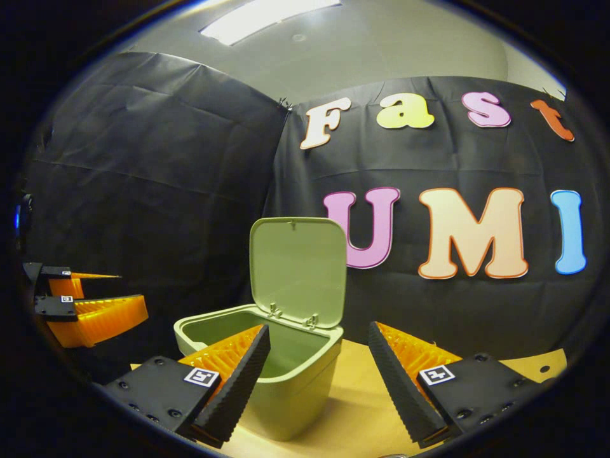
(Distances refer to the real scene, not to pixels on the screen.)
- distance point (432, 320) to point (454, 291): 130 millimetres.
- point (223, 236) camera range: 818 millimetres.
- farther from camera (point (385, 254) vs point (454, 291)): Point (385, 254).
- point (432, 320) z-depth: 479 millimetres.
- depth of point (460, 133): 482 millimetres.
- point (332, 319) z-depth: 285 millimetres.
